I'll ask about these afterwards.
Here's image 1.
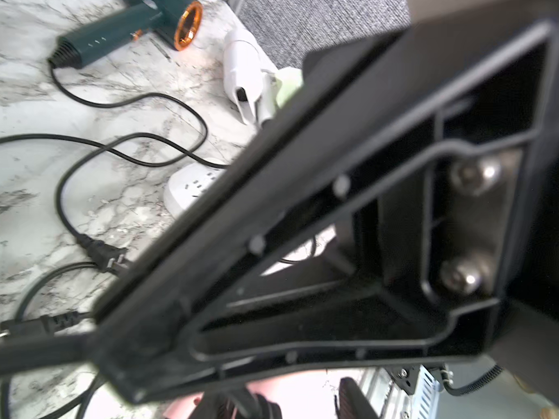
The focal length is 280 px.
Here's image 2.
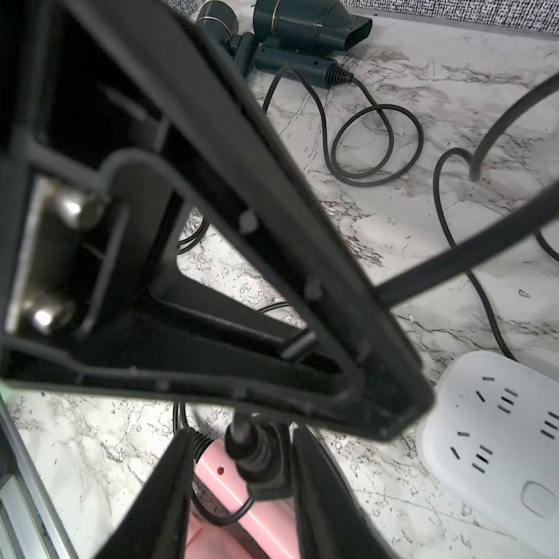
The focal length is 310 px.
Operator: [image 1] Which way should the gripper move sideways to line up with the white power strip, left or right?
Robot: Left.
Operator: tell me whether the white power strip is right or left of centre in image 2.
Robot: Right.
